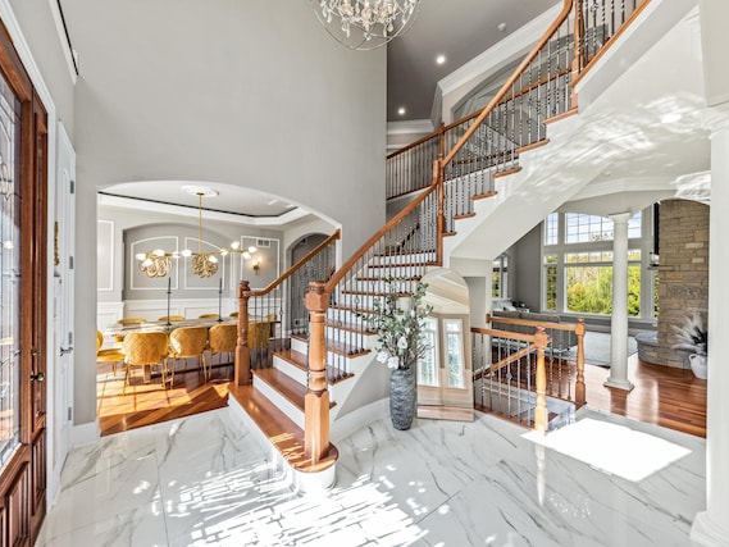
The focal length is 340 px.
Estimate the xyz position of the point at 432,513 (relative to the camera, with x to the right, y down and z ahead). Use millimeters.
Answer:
(419, 1480, 2079)

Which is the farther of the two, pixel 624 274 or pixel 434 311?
pixel 624 274

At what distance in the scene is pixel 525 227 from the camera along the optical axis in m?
3.98

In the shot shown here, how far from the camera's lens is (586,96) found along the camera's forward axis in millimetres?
2663

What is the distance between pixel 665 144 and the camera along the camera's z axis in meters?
3.12

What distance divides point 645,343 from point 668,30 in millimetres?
5803

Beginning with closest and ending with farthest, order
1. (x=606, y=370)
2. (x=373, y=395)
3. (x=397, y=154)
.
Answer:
(x=373, y=395), (x=606, y=370), (x=397, y=154)

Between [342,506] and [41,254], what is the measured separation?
2.35 m

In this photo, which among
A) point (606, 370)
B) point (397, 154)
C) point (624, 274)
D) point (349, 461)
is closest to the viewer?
point (349, 461)

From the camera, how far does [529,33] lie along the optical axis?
202 inches

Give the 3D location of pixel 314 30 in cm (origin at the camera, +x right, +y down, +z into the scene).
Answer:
(-65, -318, 439)

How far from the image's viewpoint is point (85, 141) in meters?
2.85

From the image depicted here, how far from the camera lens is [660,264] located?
18.5 feet

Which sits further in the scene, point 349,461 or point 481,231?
point 481,231

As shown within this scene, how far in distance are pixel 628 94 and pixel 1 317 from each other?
3.87 m

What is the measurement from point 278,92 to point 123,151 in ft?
6.06

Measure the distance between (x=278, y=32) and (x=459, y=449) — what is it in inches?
192

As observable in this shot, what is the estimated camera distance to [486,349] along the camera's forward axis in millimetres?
5214

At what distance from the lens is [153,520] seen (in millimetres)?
1991

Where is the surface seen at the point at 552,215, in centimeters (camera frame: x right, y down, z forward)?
(574, -176, 1029)

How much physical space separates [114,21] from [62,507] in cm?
384

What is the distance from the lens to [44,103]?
1.95 metres

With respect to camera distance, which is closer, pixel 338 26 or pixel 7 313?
pixel 7 313
